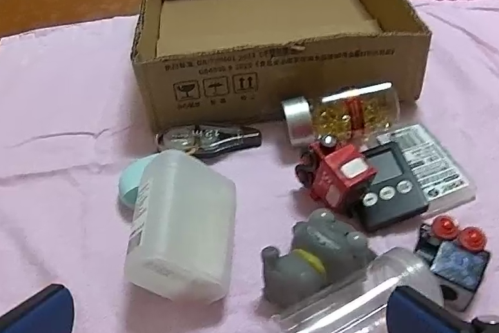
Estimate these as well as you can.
Input: If I put my fingers on the left side of the black timer, from the camera's view, are they between the black timer and the white plastic bottle at (184, 215)?
Output: yes
Input: Imagine a barrier running down the right edge of the frame. Which would be nearer to it sideways, the black timer or the white plastic bottle at (184, 215)?
Output: the black timer
